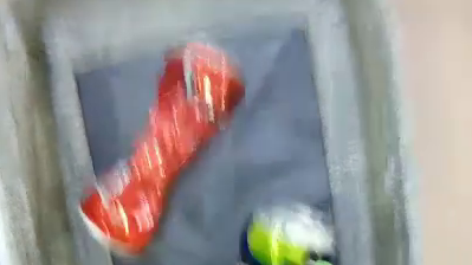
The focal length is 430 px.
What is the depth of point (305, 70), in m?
0.271
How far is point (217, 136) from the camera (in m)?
0.287
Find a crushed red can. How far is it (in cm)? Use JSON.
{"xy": [199, 94], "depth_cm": 23.5}
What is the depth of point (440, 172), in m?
0.274
